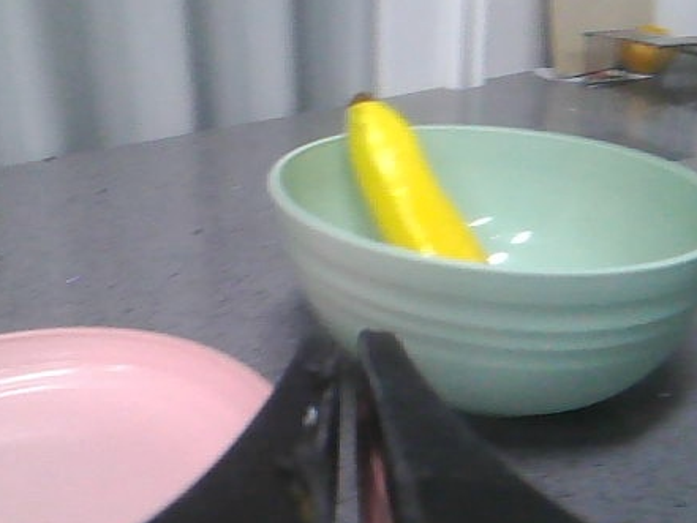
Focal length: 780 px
Depth comparison of point x=68, y=465 and point x=375, y=389: the farther is point x=68, y=465.
Looking through the camera, point x=533, y=340 is about 10.8 in away.
From the viewpoint of this photo, point x=670, y=166 is 14.6 in away.
For point x=68, y=160 versus point x=146, y=242, closer to the camera is point x=146, y=242.
The vector from point x=68, y=160 to point x=68, y=465 has a length of 15.3 in.
Point x=157, y=209 has a depth from the camera of 21.6 in.
